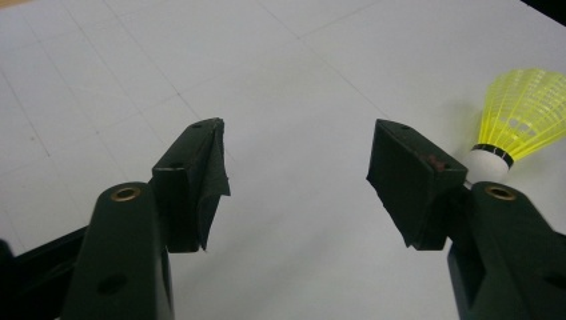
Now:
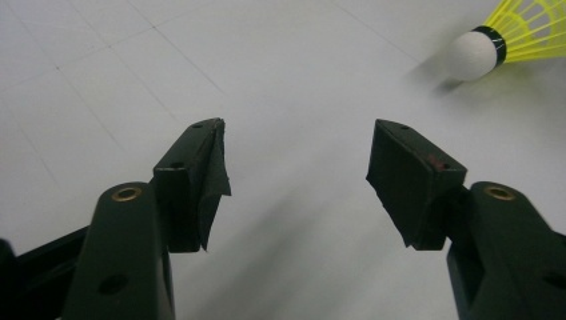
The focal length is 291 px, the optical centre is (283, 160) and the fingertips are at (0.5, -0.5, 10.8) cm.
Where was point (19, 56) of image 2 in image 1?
[66, 121]
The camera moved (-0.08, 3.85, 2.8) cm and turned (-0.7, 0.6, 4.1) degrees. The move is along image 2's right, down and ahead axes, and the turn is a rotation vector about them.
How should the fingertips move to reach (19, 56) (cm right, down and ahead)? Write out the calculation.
In image 1: (66, 121)
Lens distortion: small
With the camera's turn undone = (66, 121) rotated by (0.7, -0.6, -4.1) degrees = (59, 133)
Shift in y = 133 − 56 = 77 px
Pixels from centre = 133 − 160 = -27 px
Depth = (focal length × move down − pixels from centre × move ahead) ÷ shift = (291 × 3.85 − (-27) × 2.8) ÷ 77 = (1120.35 − (-75.6)) ÷ 77 = 1195.95 ÷ 77 = 15.5 cm
Right of the camera = (x − centre x) × depth ÷ focal length = (19 − 283) × 15.5 ÷ 291 = -14.1 cm
Down from the camera = (y − centre y) × depth ÷ focal length = (56 − 160) × 15.5 ÷ 291 = -5.5 cm
Offset = (right, down, depth) − fingertips = (-14.1, -5.5, 15.5) − (0.5, -0.5, 10.8) = (-14.6, -5.0, 4.7) cm
Would closing now pinch that exact spot? no
